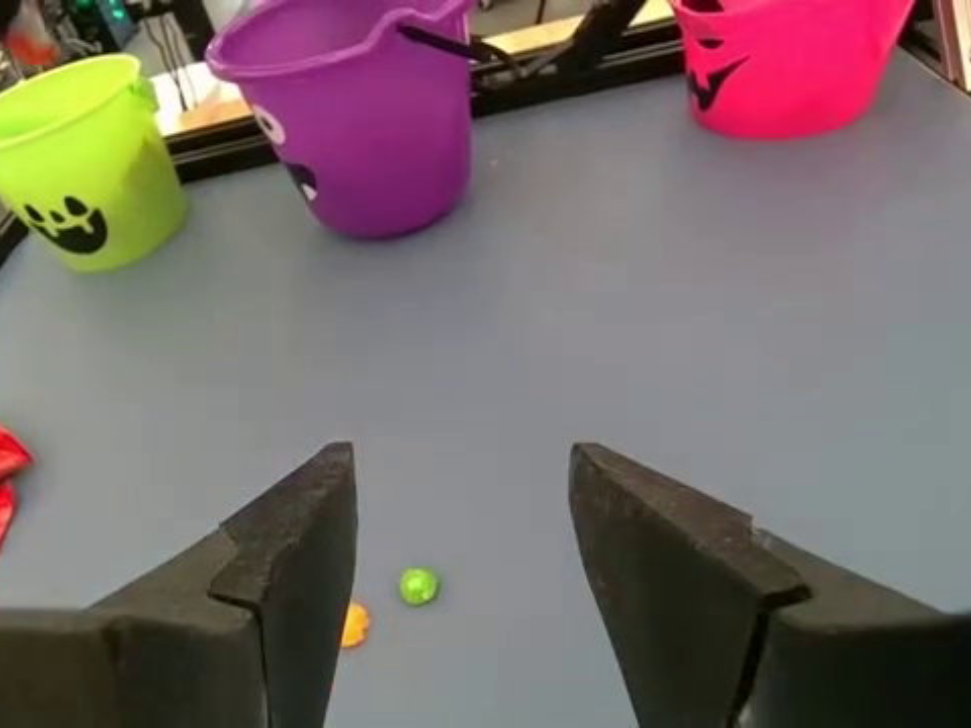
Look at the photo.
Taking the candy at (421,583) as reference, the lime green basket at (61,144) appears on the left side in the photo.
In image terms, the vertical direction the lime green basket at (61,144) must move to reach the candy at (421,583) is down.
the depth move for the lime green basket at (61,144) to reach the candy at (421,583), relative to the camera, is closer
